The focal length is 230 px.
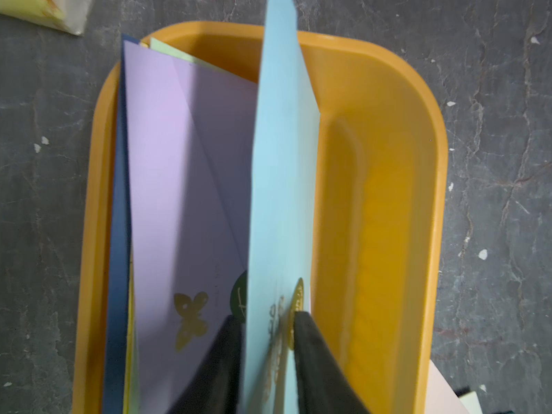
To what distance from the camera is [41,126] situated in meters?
0.155

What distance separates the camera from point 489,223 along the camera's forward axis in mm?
188

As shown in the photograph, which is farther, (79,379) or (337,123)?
(337,123)

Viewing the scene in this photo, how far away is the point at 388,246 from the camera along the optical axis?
0.134m

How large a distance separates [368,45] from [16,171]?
0.237m

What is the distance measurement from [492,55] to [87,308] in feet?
0.988

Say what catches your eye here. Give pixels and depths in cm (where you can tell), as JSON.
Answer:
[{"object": "light blue envelope", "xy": [284, 178]}, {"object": "yellow-orange storage box", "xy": [383, 178], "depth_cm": 14.4}]

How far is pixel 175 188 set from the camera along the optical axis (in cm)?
9.9

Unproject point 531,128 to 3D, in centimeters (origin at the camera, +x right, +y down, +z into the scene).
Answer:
(19.8, -5.7, 18.7)

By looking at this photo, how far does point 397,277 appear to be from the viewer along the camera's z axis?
125 millimetres

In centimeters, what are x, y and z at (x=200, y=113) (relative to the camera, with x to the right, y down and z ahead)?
(-3.4, -4.0, 10.1)

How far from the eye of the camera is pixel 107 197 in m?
0.097

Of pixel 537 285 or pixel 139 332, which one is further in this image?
pixel 537 285

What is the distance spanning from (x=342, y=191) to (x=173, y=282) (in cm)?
11.9

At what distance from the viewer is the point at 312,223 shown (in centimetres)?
15.4

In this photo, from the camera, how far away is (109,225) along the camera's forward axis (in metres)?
0.096

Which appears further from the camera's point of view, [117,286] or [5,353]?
[5,353]

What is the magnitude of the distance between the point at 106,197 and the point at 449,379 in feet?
0.869
